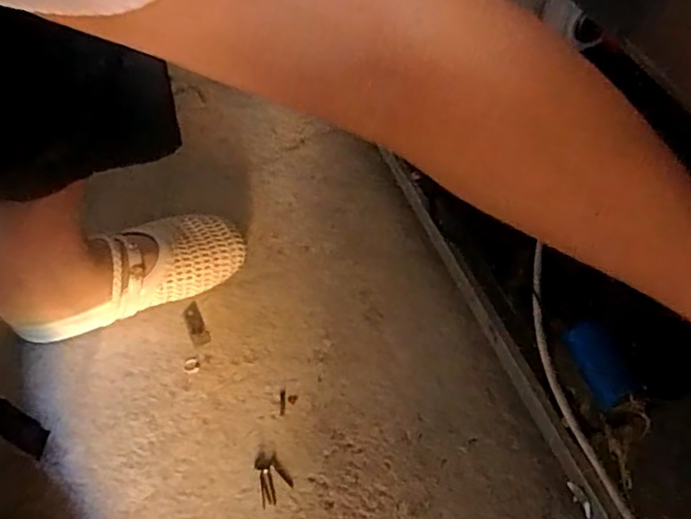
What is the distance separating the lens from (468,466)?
0.574 metres

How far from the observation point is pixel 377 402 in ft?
2.002

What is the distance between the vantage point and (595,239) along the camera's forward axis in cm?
24.4

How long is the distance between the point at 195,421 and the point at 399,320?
9.37 inches

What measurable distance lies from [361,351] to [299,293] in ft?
0.337

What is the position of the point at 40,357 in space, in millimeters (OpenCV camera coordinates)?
(-314, 102, 636)

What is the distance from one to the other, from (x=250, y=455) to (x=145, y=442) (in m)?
0.104

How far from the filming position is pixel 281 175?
2.619 feet

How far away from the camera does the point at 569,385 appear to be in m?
0.480

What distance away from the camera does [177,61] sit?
214 millimetres

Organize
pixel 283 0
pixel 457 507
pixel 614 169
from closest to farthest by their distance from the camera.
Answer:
pixel 283 0, pixel 614 169, pixel 457 507

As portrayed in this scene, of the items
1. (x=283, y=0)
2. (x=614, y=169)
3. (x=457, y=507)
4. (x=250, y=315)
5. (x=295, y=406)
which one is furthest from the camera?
(x=250, y=315)

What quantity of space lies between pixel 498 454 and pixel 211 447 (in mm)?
282

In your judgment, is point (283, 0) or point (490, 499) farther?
point (490, 499)

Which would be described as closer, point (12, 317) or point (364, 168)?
point (12, 317)

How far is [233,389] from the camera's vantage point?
623mm

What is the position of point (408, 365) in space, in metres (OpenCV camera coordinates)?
(0.068, 0.113, 0.631)

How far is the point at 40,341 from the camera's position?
0.635 metres

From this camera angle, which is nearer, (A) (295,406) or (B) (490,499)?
(B) (490,499)

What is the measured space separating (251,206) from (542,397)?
43.8cm

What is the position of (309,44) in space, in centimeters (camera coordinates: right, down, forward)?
(-1.2, -7.2, 20.1)

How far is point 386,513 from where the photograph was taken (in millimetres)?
553

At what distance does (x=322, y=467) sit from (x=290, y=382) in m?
0.094
